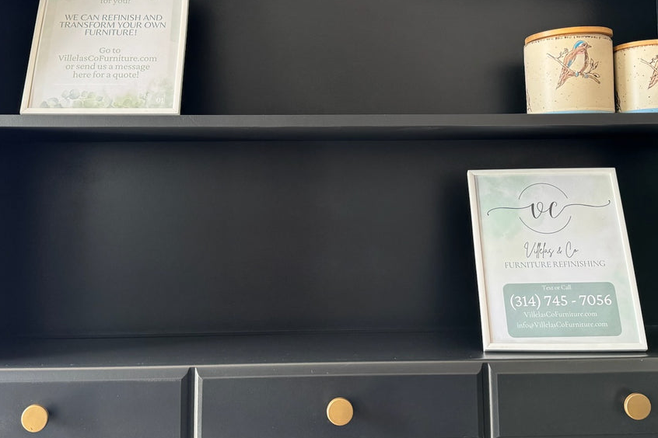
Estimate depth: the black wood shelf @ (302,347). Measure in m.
Roughly 1.46 m.
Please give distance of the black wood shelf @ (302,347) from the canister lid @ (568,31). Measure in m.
Roughly 0.61 m.
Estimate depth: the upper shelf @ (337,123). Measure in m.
Roughly 1.40 m.
